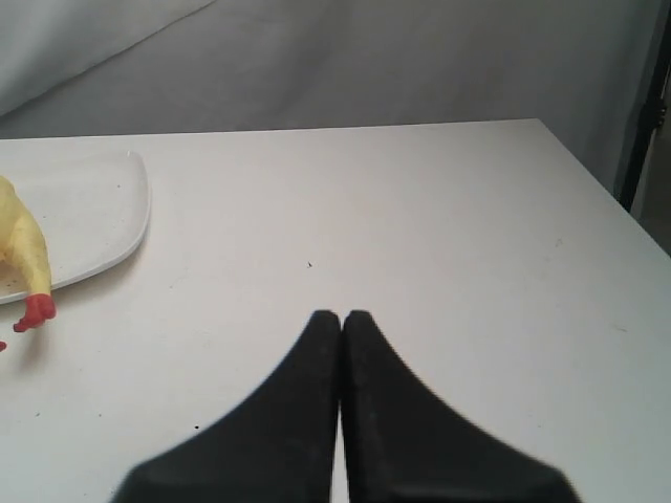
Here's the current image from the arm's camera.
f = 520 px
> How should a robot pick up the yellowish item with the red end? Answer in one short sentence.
Grip it gently around its thicker body rather than by the thin red end.
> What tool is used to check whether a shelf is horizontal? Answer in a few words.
A spirit level
> the plate at (101, 210) further than 100 cm from cam
(Y/N)
N
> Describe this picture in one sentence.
A dark gripper points out over a mostly empty white table, with a yellowish object with a red end resting on a white tray at the left edge.
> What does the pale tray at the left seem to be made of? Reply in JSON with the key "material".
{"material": "plastic"}
